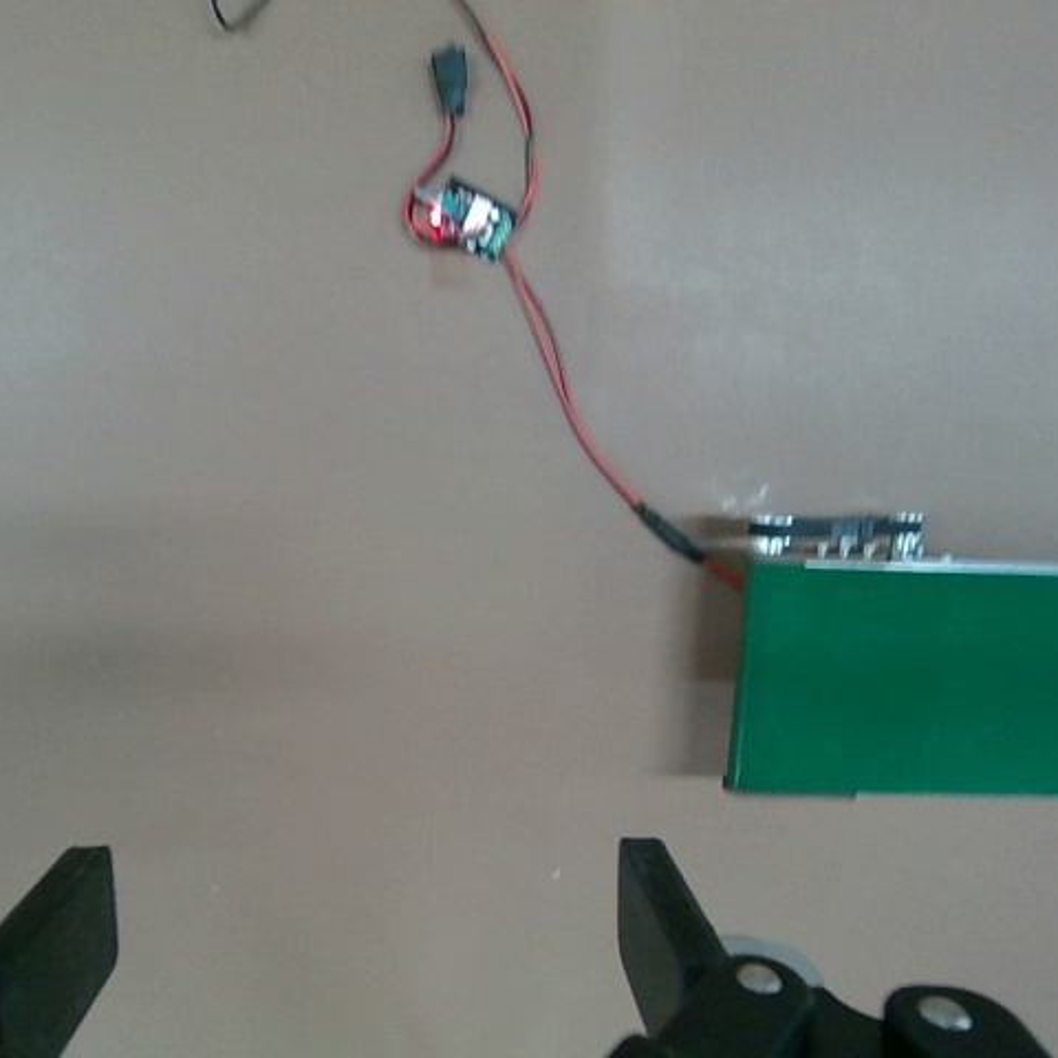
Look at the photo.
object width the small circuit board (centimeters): 3.7
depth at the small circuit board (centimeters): 53.5
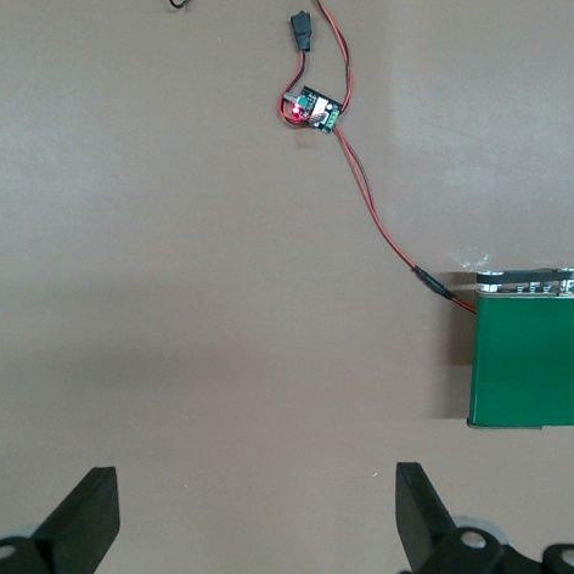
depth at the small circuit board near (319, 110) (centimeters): 52.6
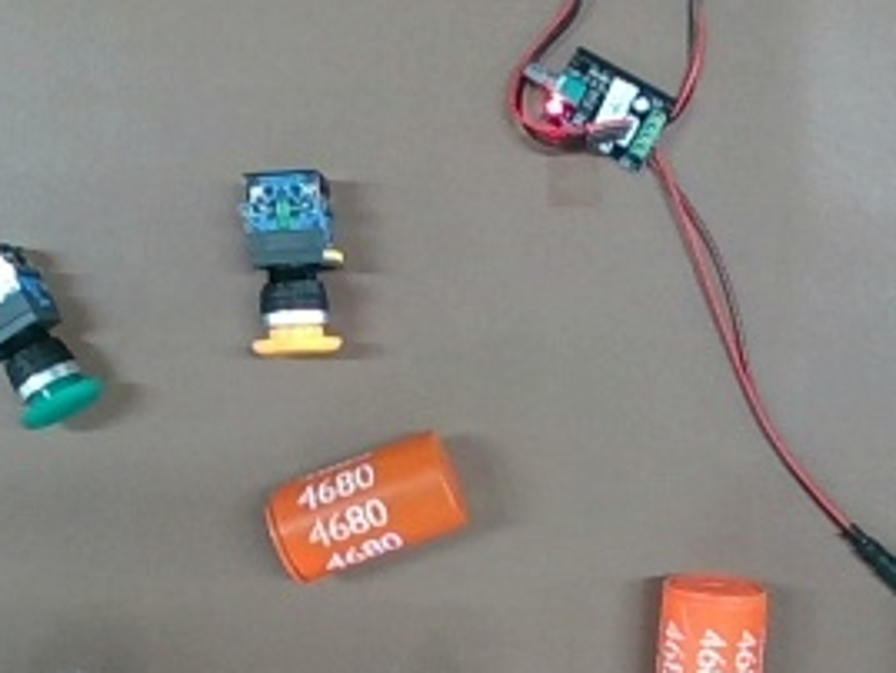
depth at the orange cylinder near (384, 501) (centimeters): 55.2
